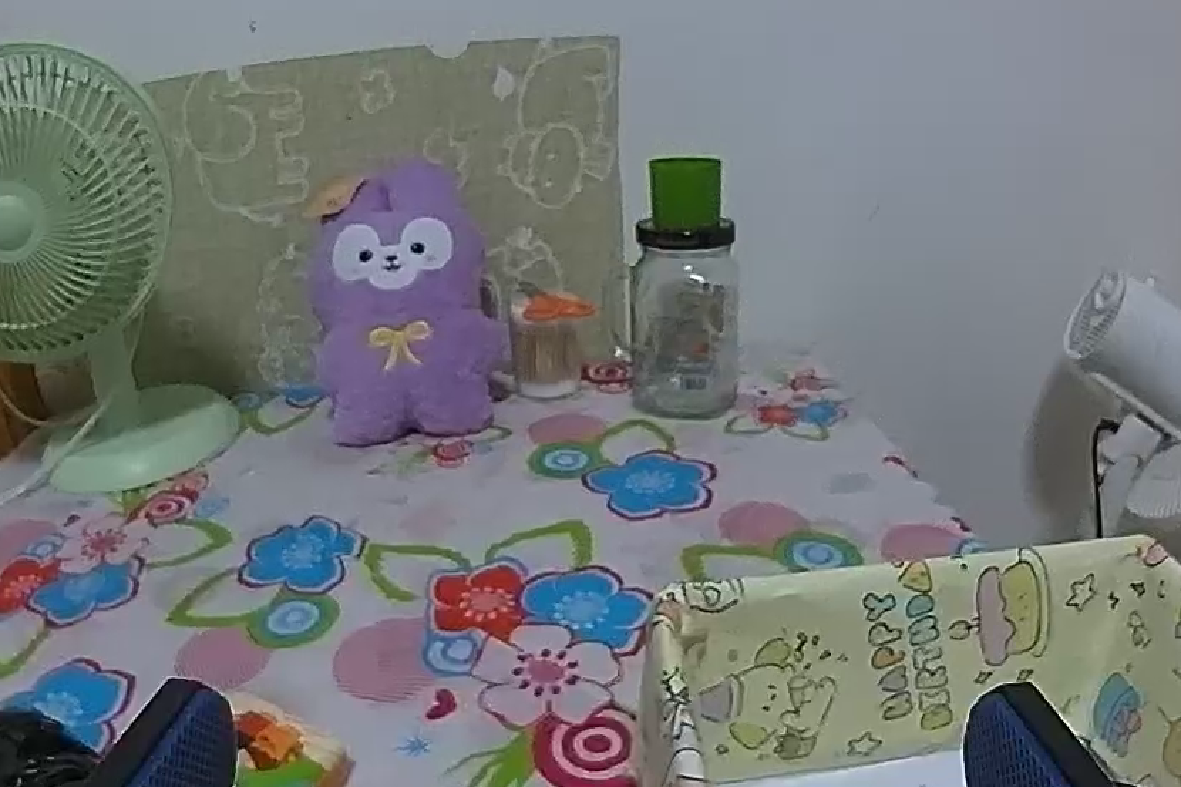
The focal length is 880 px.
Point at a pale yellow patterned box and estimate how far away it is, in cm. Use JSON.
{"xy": [784, 673], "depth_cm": 28.3}
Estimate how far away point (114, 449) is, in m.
0.586
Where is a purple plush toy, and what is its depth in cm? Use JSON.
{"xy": [411, 346], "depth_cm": 60.9}
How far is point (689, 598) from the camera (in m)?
0.271
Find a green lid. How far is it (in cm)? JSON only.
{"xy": [689, 185], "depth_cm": 58.8}
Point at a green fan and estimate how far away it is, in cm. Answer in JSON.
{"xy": [24, 172], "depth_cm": 43.9}
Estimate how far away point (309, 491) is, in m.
0.561
